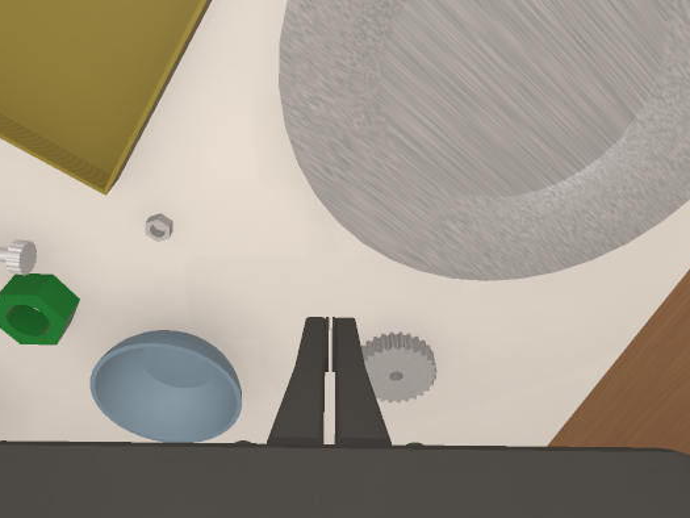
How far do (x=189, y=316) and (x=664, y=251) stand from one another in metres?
0.28

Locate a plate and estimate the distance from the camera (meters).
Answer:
(514, 91), 0.240 meters

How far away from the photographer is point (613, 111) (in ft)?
0.81

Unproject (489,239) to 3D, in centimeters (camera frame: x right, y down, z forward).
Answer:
(7.7, -1.0, 27.8)

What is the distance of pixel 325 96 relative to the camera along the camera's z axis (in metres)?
0.23

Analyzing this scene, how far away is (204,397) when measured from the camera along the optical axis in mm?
356

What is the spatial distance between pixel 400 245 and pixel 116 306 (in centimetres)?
18.0

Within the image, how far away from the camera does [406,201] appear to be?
10.50 inches

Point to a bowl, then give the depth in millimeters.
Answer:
(167, 387), 356 millimeters

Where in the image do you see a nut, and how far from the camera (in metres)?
[159, 233], 0.286 metres

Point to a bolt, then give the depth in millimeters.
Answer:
[13,257], 278 millimeters

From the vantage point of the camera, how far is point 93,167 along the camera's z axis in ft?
0.86

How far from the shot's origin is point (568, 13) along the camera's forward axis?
22.1 centimetres

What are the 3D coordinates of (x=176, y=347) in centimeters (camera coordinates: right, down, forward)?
(-9.6, 5.1, 29.5)

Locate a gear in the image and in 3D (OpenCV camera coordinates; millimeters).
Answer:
[398,367], at (34, 69, 332)

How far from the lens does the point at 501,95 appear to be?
0.24 m

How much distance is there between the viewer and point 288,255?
0.30 meters

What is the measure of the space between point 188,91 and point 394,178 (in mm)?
107
